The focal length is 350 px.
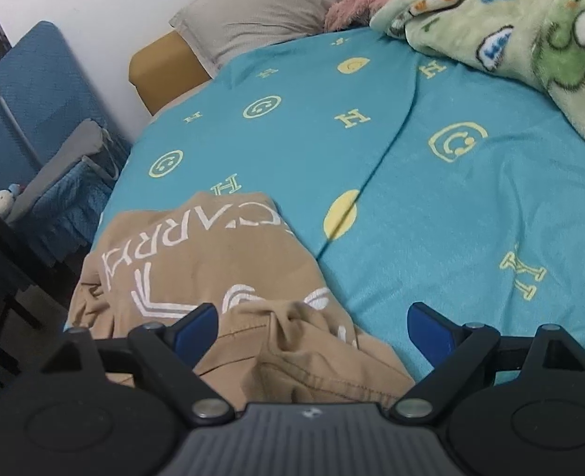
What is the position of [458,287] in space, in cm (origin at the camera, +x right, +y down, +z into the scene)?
(12.3, 3.8, 23.7)

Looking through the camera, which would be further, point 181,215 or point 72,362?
point 181,215

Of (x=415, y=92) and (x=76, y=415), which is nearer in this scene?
(x=76, y=415)

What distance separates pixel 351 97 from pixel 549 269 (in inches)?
15.68

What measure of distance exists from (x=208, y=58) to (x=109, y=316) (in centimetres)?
78.1

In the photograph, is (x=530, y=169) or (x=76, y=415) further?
(x=530, y=169)

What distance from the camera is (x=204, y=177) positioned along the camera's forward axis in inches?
19.50

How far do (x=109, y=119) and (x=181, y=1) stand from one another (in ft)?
1.699

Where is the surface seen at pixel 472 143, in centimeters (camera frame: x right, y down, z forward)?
(20.6, -10.8, 35.1)

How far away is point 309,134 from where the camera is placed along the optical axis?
1.537 ft

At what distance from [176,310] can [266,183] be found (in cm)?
20.4

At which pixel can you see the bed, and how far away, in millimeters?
[472,216], 283 millimeters

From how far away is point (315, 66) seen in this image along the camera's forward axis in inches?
26.09

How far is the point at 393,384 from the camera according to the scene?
0.542 ft

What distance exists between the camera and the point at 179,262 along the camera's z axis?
298mm

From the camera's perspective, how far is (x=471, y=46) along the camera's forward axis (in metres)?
0.413

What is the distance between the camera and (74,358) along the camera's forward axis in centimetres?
7.7

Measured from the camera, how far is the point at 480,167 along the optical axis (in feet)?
1.059
